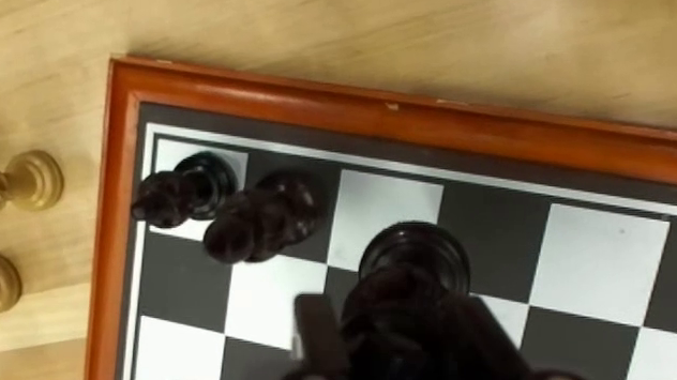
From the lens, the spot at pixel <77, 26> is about 35.2 cm away.
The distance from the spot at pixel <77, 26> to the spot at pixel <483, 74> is 17.9 cm.
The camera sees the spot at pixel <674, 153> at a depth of 29.9 cm.
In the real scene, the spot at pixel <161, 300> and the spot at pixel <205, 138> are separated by 7.5 cm, point to point.
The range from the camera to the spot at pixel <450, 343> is 16.5 cm.
